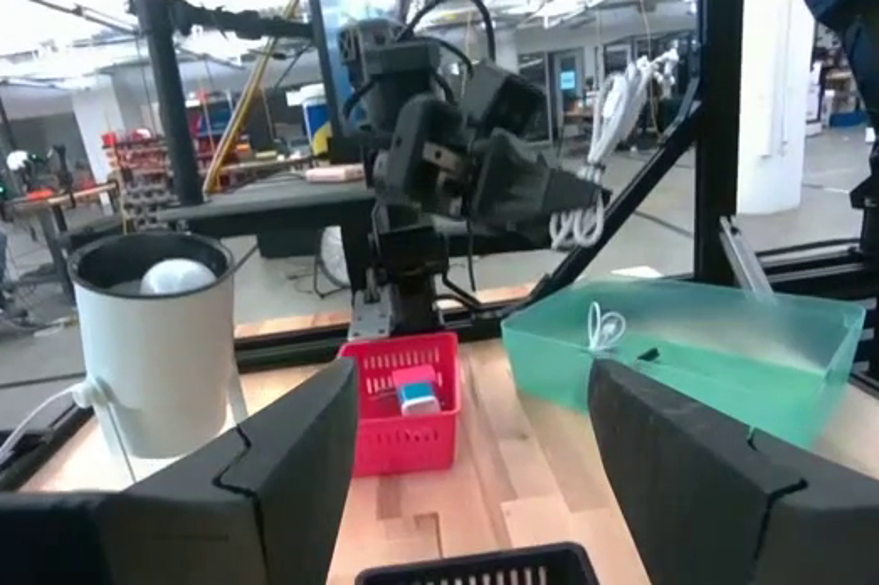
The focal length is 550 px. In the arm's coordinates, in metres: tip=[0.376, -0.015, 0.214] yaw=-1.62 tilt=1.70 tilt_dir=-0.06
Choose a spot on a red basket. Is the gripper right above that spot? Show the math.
Red basket: pixel (405, 444)
Where the gripper would land: below the image
Offset right in the image ≈ -0.046 m
Offset up in the image ≈ 0.271 m
Image right, in the arm's axes = (cos(yaw), sin(yaw)) = (cos(-1.62), sin(-1.62)) = (-0.049, -0.999)
Image up, in the arm's axes = (-sin(yaw), cos(yaw)) = (0.999, -0.049)
Move = offset right * image right + offset up * image up = -0.046 * (-0.049, -0.999) + 0.271 * (0.999, -0.049) = (0.273, 0.033) m
Target = tip + move = (0.376, -0.015) + (0.273, 0.033) = (0.649, 0.018) m
Length of the move = sqrt(0.273^2 + 0.033^2) = 0.275 m
Lined up (within 0.02 m)? 0.275 >= 0.02, so no
